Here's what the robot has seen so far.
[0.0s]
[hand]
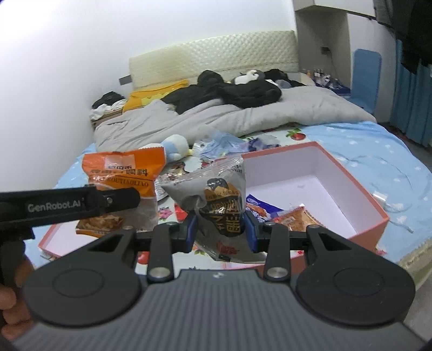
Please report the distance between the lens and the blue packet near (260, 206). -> That's 0.52 m.
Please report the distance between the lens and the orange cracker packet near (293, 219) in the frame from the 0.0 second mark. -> Around 0.44 m.
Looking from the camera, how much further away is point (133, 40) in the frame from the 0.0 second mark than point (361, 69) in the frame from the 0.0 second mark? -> About 0.47 m.
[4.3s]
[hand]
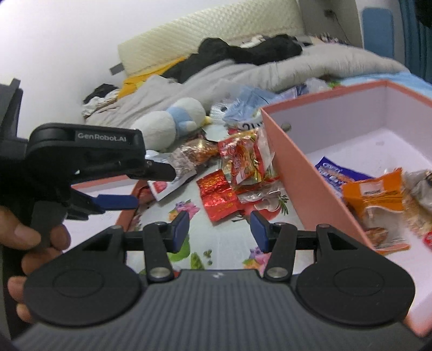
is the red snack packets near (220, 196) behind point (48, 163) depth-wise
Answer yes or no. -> Yes
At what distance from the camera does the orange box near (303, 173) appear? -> I'd say 0.20 m.
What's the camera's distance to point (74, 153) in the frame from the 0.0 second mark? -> Approximately 1.56 m.
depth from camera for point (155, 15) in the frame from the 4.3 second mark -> Depth: 1.49 m.
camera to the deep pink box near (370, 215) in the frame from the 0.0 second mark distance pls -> The deep pink box near (370, 215) in the frame from the 0.0 second mark sits about 0.31 m away.
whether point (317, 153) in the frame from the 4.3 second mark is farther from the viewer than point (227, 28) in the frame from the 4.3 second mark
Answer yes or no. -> No
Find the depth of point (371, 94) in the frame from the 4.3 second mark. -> The camera is 0.30 m from point (371, 94) in the frame from the 4.3 second mark.
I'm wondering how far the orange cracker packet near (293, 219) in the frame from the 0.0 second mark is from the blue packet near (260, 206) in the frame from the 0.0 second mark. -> roughly 0.11 m
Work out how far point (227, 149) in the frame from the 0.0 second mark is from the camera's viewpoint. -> Approximately 0.76 m.
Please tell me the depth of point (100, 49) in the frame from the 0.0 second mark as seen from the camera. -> The camera is 1.80 m from point (100, 49) in the frame from the 0.0 second mark.
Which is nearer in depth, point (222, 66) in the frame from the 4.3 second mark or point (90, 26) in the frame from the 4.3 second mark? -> Looks like point (222, 66) in the frame from the 4.3 second mark.
